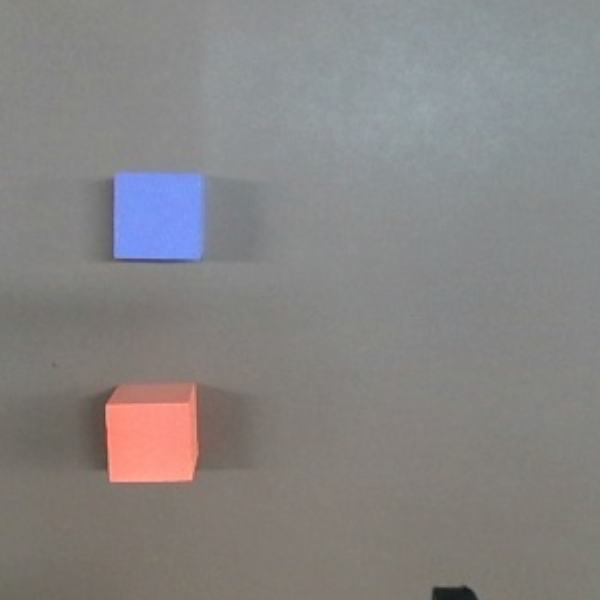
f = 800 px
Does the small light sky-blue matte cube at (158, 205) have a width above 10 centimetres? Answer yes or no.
No
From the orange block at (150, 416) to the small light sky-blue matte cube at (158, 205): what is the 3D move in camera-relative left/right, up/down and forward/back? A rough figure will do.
1 centimetre to the right, then 15 centimetres up, then 3 centimetres back
